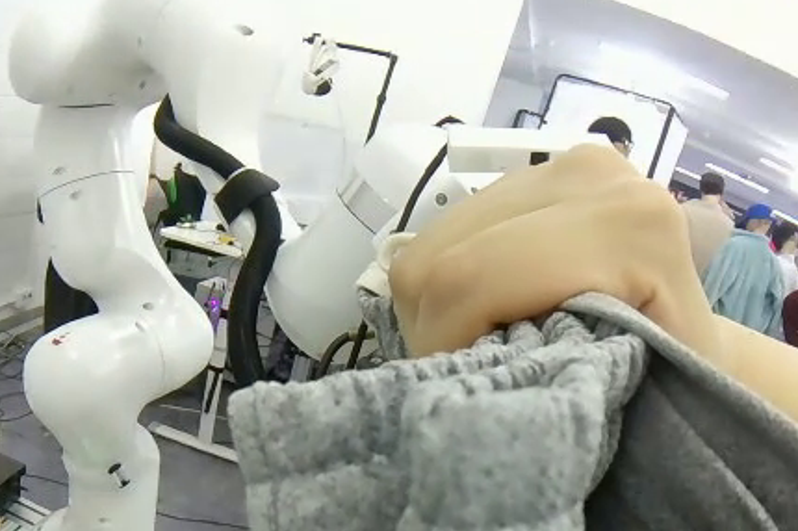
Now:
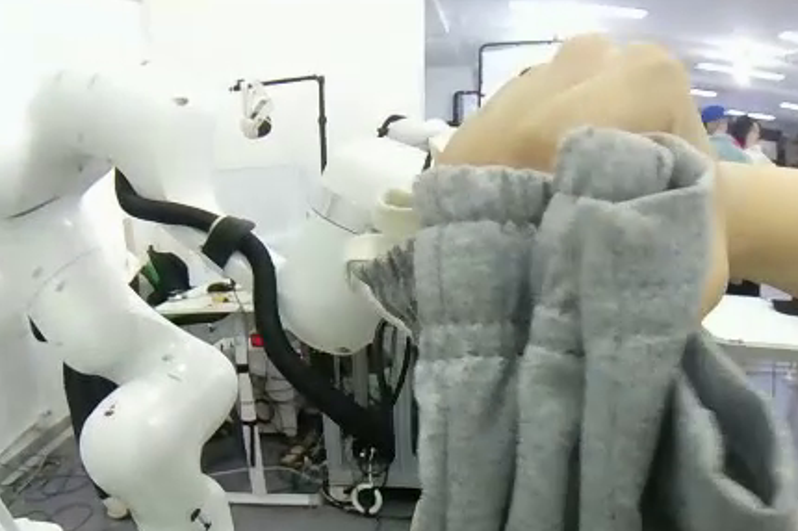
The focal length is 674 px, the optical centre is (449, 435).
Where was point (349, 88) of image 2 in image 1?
[420, 73]
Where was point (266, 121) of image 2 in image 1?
[327, 82]
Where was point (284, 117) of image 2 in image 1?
[347, 83]
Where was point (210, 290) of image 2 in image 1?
[218, 228]
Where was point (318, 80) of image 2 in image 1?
[391, 58]
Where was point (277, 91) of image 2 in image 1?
[348, 56]
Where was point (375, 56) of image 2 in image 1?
[454, 52]
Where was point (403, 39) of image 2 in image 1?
[486, 45]
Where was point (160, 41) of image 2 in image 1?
out of view
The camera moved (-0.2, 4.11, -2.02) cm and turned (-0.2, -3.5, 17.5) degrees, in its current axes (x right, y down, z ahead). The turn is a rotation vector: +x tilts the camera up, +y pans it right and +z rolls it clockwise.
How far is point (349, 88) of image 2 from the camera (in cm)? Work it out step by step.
Match in image 1: (420, 73)
Lens distortion: too large to triangulate
Estimated depth ~ 355.7 cm
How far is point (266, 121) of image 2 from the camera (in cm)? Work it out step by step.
Match in image 1: (327, 82)
Lens distortion: too large to triangulate
Estimated depth ~ 224.6 cm
